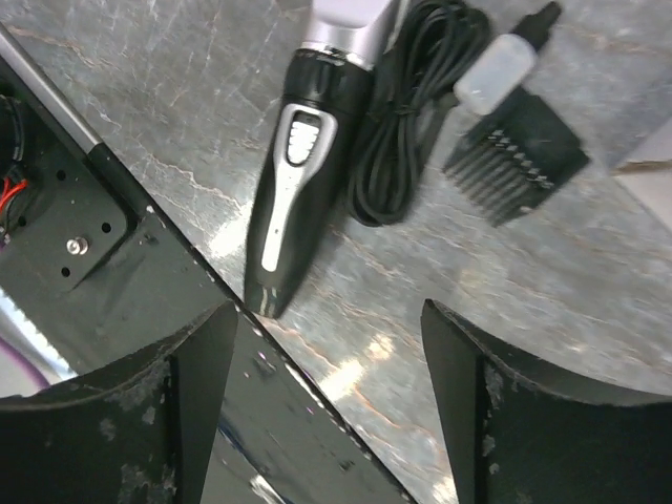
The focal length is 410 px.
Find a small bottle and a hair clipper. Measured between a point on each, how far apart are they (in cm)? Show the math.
Small bottle: at (505, 63), depth: about 17.9 cm
Hair clipper: at (330, 72), depth: about 17.0 cm
Difference across the image: about 7.7 cm
Depth difference = 17.9 - 17.0 = 0.9 cm
Straight-line distance = sqrt(difference across the image^2 + depth difference^2) = sqrt(7.7^2 + 0.9^2) = 7.8 cm
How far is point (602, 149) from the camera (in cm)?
19.2
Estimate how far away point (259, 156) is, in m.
0.222
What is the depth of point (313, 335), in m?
0.232
